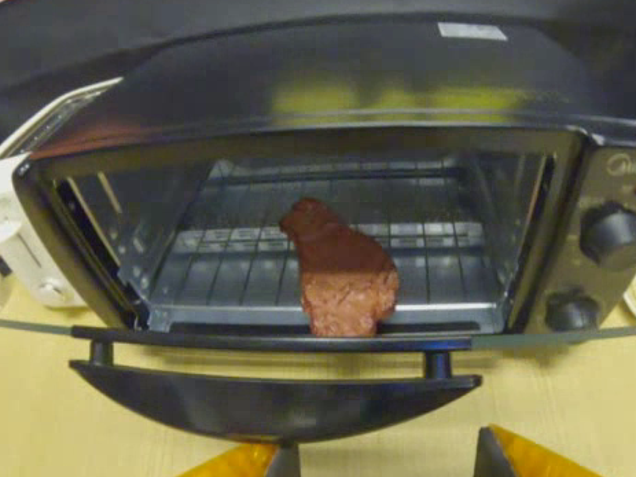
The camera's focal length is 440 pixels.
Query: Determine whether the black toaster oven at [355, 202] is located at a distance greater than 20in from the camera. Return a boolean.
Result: False
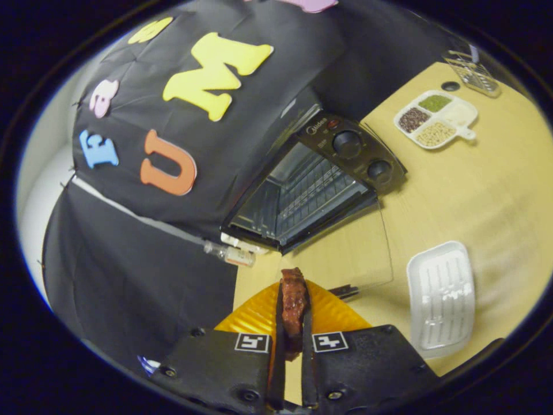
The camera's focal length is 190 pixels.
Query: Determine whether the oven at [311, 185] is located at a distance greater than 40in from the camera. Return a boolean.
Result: False
